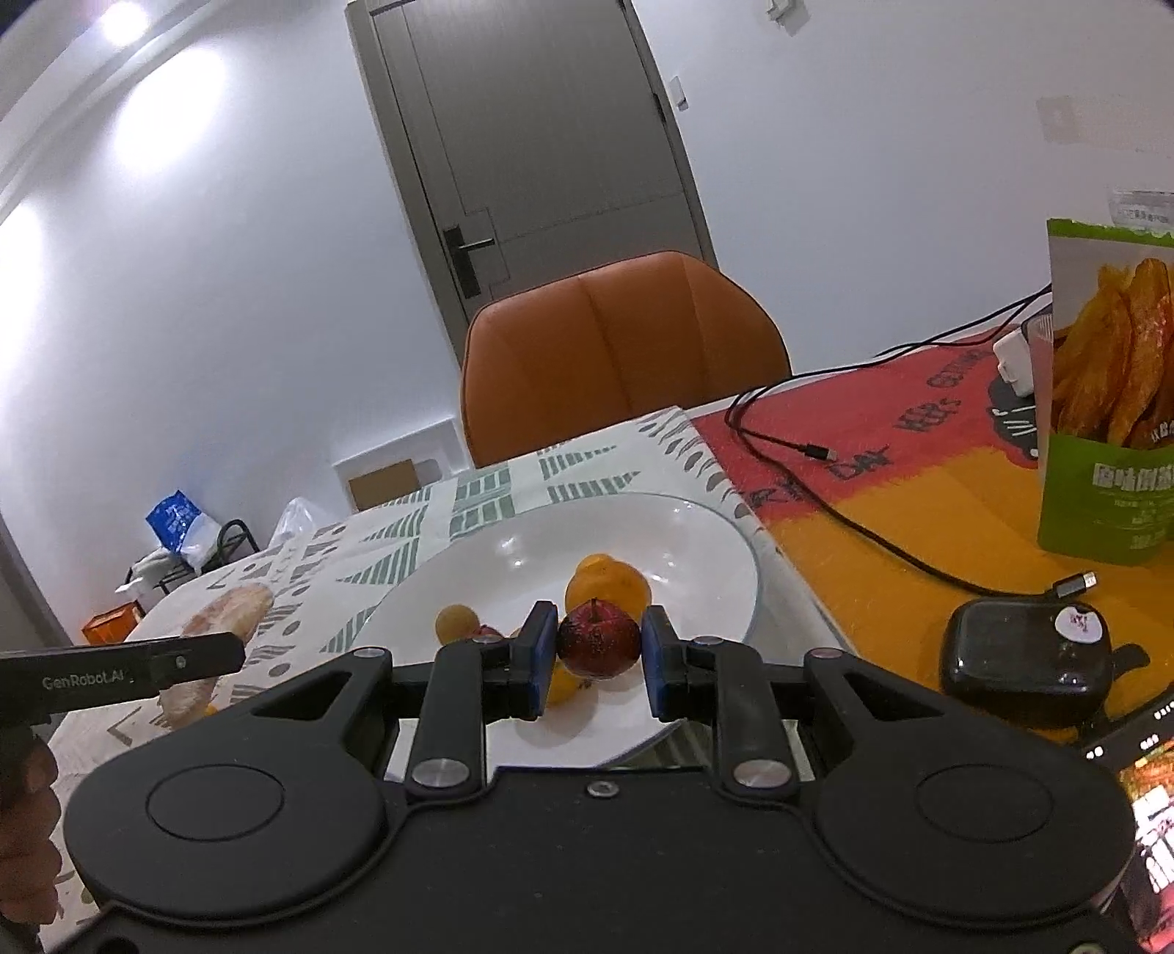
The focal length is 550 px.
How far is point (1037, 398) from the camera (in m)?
0.245
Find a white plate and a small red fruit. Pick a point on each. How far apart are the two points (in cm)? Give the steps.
White plate: at (695, 558), depth ≈ 26.6 cm
Small red fruit: at (596, 634), depth ≈ 12.2 cm
Offset across the image ≈ 4.7 cm
Depth offset = 26.6 - 12.2 = 14.4 cm
Straight-line distance = √(offset across the image² + depth offset²) = √(4.7² + 14.4²) = 15.1 cm
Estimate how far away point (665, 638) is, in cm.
10.7
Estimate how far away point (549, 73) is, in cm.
136.4
